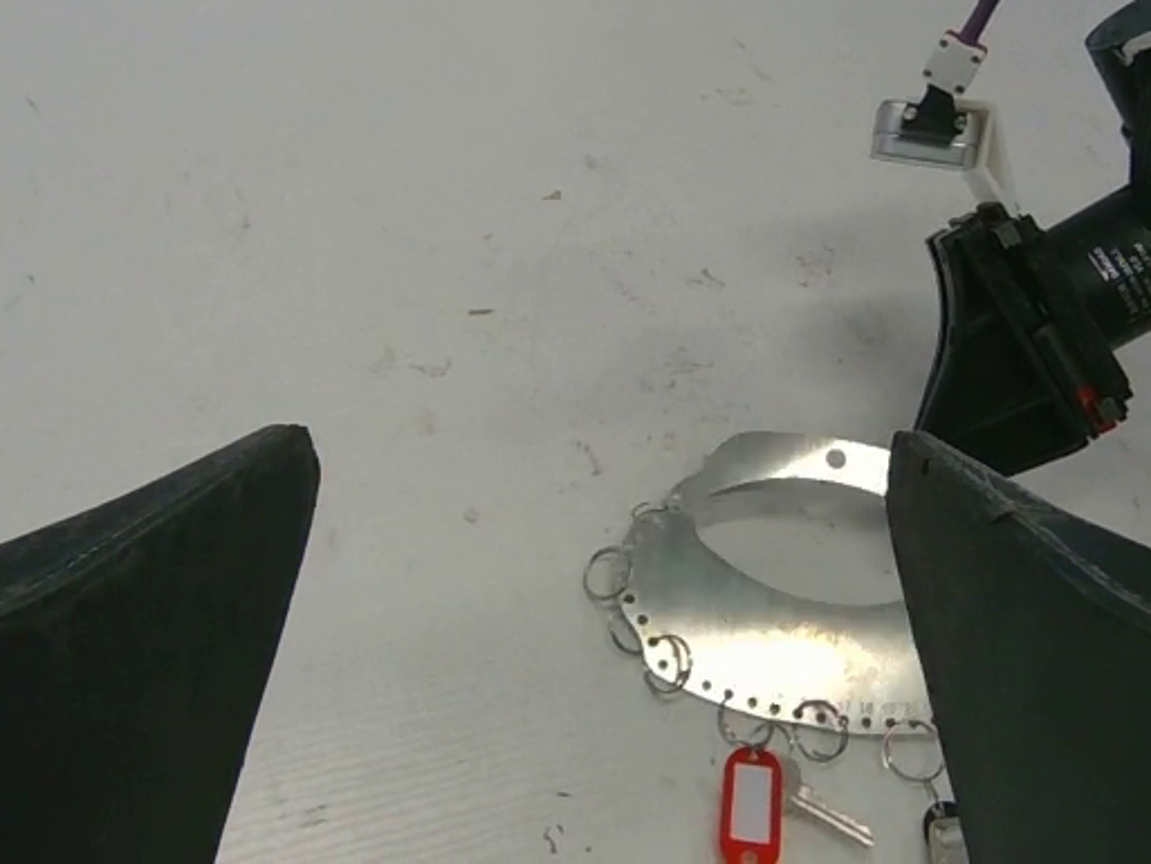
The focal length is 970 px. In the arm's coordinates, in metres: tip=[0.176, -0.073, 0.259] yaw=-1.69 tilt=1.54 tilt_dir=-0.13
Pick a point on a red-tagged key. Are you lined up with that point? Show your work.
Red-tagged key: pixel (752, 773)
Going straight down, the gripper lands at: (461, 805)
Gap right in the image ≈ 0.110 m
Gap up in the image ≈ 0.017 m
Image right, in the arm's axes = (cos(yaw), sin(yaw)) = (cos(-1.69), sin(-1.69)) = (-0.119, -0.993)
Image up, in the arm's axes = (-sin(yaw), cos(yaw)) = (0.993, -0.119)
Move = gap right × image right + gap up × image up = 0.110 × (-0.119, -0.993) + 0.017 × (0.993, -0.119) = (0.004, -0.111) m
Goal = tip + move = (0.176, -0.073) + (0.004, -0.111) = (0.180, -0.184) m
Distance to move = √(0.004² + (-0.111)²) = 0.111 m
Lined up (within 0.02 m)? 0.111 ≥ 0.02, so no
